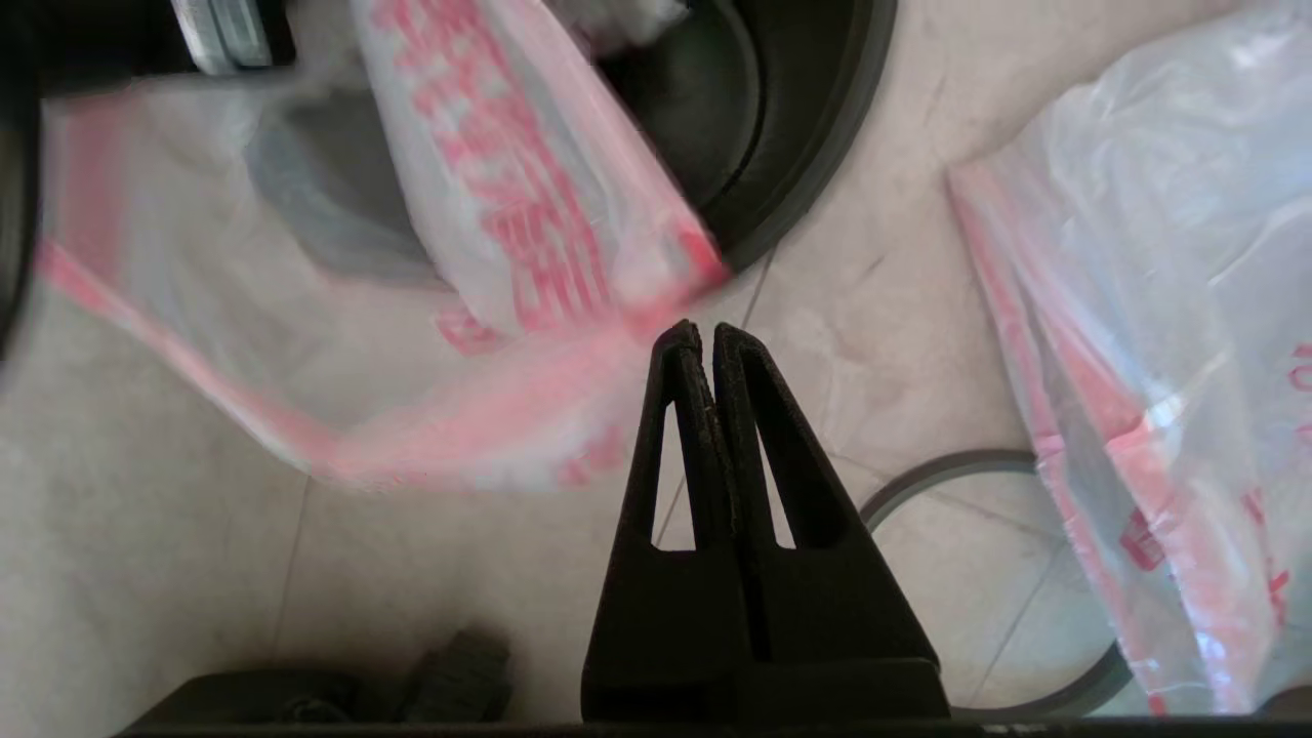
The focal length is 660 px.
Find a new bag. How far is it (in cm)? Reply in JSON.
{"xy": [1157, 306], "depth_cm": 36.5}
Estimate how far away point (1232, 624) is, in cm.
33.8
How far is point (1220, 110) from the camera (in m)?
0.391
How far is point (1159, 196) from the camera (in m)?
0.388
